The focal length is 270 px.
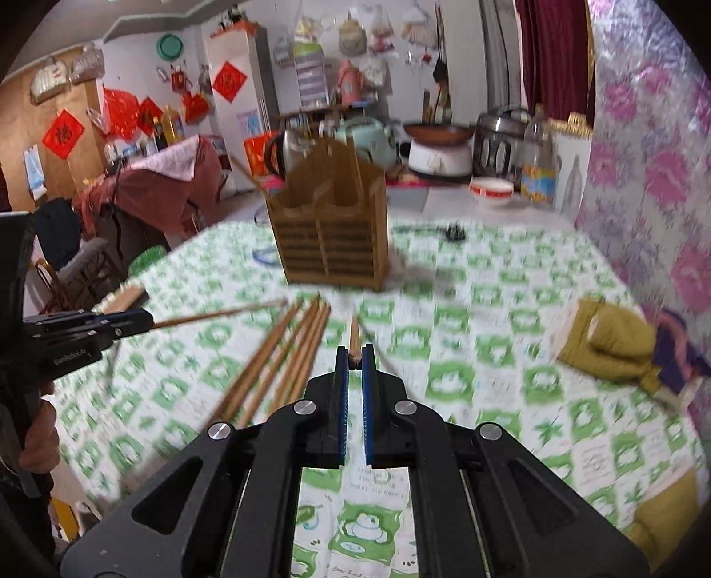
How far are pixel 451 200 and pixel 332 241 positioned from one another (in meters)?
0.492

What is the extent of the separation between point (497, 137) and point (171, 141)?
192.0 centimetres

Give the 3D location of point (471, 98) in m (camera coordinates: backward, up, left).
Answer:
(-1.633, 1.450, -0.904)

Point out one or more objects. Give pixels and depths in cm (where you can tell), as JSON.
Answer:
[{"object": "bowl", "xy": [491, 189], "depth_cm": 59.1}, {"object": "holder", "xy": [330, 236], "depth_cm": 33.3}, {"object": "power cord", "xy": [453, 234]}]

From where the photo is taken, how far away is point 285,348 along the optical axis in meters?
0.282

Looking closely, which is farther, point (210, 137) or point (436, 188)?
point (210, 137)

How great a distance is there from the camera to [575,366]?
0.202 meters

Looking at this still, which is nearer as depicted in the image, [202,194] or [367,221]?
[367,221]

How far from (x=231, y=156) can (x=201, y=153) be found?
875mm

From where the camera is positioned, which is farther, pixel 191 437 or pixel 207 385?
pixel 207 385

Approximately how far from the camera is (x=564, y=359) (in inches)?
8.29

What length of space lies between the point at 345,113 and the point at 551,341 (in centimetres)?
214.3

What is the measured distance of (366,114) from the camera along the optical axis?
188.3 centimetres

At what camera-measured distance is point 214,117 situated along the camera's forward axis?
2.263 metres

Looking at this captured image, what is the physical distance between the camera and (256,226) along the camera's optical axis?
2.104 ft

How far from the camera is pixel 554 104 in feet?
1.873

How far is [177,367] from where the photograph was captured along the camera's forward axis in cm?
26.2

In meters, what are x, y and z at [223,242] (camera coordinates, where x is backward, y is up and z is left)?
(-0.580, 0.099, 0.309)
